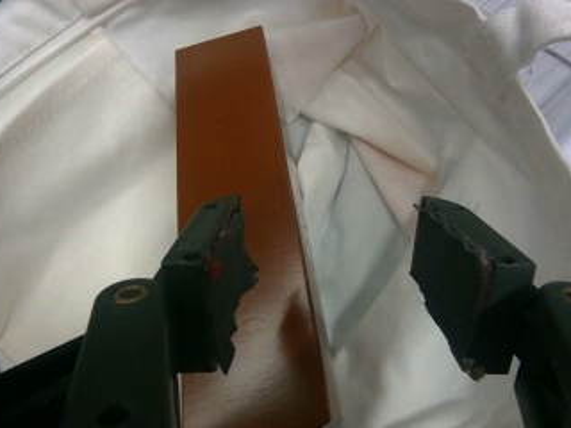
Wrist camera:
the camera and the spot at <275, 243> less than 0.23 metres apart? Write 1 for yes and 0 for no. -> 1
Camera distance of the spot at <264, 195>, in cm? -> 16.1 centimetres
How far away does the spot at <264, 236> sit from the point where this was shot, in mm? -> 154 millimetres
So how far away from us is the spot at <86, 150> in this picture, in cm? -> 21.0 centimetres
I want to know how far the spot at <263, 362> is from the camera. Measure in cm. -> 13.5 centimetres
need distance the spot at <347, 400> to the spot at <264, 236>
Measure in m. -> 0.081 metres
